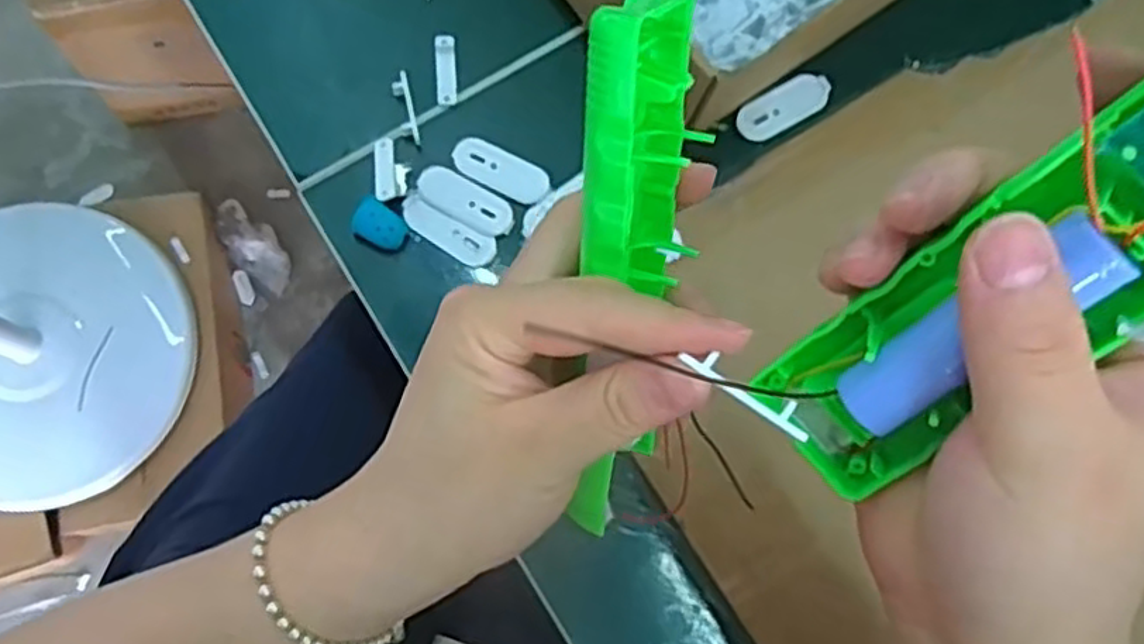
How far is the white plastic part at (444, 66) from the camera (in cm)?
43.3
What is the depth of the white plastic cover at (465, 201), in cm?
41.8
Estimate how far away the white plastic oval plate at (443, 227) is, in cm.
41.9
